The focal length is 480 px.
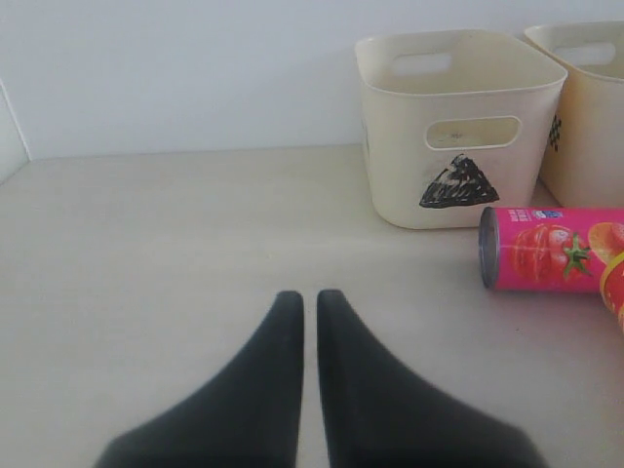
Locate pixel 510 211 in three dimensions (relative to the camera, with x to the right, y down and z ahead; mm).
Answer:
(159, -1, 384)

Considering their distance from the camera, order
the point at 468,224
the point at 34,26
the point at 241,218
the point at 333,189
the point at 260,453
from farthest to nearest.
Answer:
the point at 34,26 → the point at 333,189 → the point at 241,218 → the point at 468,224 → the point at 260,453

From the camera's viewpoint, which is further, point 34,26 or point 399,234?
point 34,26

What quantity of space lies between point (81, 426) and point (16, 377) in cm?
8.0

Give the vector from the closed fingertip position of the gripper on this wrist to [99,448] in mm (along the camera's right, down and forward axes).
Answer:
(-133, 115, 183)

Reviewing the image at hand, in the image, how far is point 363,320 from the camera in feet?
1.25

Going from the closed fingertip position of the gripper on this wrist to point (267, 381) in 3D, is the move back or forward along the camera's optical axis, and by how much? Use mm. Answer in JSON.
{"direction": "back", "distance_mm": 46}

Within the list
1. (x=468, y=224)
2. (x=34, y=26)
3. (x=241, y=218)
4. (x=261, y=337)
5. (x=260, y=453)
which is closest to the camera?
(x=260, y=453)

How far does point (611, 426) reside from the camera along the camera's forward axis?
0.959 feet

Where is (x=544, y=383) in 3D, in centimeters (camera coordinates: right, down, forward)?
(15.6, 11.4, 32.2)

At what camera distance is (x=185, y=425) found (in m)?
0.06

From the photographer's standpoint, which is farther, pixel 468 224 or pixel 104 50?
pixel 104 50

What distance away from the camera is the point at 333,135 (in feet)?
2.26

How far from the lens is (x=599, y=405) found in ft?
1.00

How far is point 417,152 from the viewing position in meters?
0.43

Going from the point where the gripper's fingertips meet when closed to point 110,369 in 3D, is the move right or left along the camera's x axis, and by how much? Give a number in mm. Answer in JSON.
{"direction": "left", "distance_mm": 149}

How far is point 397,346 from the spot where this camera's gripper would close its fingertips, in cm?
25.6

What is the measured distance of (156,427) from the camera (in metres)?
0.06

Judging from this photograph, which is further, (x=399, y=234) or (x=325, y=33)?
(x=325, y=33)

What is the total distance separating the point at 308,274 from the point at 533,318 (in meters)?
0.19

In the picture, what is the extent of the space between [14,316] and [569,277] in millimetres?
452

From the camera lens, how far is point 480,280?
416 mm

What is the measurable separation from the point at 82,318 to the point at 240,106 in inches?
14.53

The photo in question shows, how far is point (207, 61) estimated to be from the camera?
2.109 ft

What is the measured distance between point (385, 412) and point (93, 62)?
2.295 ft

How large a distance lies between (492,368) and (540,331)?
0.06 meters

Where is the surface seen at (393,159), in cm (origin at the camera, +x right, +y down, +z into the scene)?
(7.8, -5.0, 45.0)
